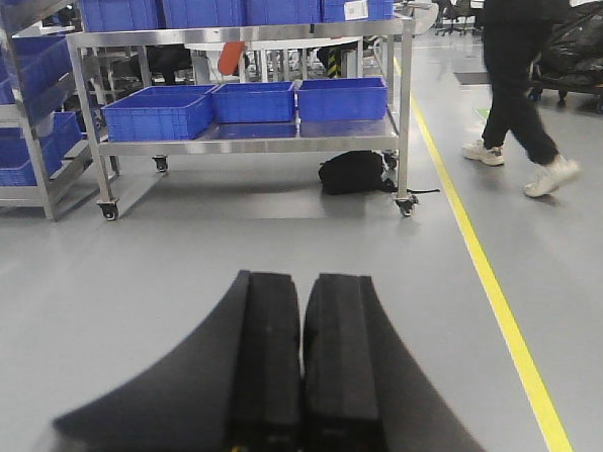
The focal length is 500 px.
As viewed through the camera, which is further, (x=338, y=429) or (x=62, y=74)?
(x=62, y=74)

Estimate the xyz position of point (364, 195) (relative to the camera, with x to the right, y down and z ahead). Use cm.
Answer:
(31.0, -14.9, 244.8)

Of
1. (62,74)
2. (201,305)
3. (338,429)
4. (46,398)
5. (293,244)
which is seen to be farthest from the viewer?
(62,74)

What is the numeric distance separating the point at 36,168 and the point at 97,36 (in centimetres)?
66.7

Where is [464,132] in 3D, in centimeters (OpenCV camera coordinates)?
(108.2, -61.8, 332.8)

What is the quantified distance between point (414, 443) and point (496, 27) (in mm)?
2559

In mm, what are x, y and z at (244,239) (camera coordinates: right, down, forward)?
(-239, 55, 2108)

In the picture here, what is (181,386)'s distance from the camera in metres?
0.072

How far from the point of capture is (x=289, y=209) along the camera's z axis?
2.338 m

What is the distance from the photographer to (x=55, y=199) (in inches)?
91.43

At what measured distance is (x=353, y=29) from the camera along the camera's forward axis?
1965mm

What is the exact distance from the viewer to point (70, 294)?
179.1 centimetres

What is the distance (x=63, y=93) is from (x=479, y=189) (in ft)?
6.942

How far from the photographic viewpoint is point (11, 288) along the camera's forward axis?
6.071 ft

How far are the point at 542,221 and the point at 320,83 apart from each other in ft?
4.079

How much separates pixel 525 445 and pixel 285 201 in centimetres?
148.7

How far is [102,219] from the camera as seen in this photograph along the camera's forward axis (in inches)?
91.63

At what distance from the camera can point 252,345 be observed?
88 millimetres

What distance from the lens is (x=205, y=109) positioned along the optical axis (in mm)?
2357

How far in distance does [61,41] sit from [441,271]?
84.68 inches

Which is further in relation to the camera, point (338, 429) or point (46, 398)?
point (46, 398)

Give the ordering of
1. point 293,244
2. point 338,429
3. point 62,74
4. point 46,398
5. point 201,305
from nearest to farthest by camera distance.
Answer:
point 338,429
point 46,398
point 201,305
point 293,244
point 62,74

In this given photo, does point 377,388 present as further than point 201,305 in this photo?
No
